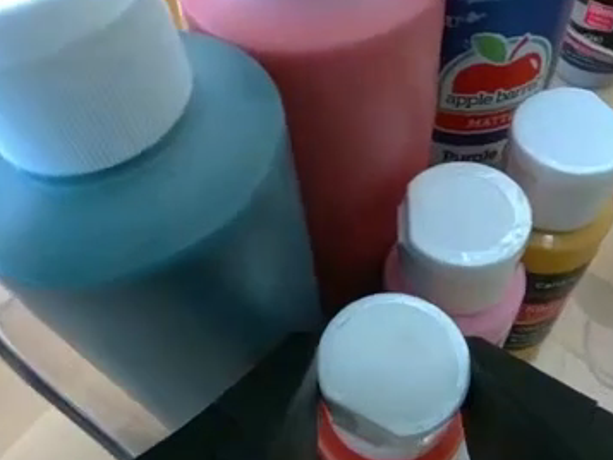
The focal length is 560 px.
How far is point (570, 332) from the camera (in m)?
0.21
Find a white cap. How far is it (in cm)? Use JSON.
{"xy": [33, 24], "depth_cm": 5.1}
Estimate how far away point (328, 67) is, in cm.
9.0
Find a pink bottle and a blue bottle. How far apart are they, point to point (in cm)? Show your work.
Pink bottle: pixel (464, 213), depth: about 11.2 cm
Blue bottle: pixel (124, 210), depth: about 6.7 cm
Offset across the image: about 5.1 cm
Depth offset = 11.2 - 6.7 = 4.5 cm
Total distance = sqrt(offset across the image^2 + depth offset^2) = sqrt(5.1^2 + 4.5^2) = 6.8 cm
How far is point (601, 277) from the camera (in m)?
0.22
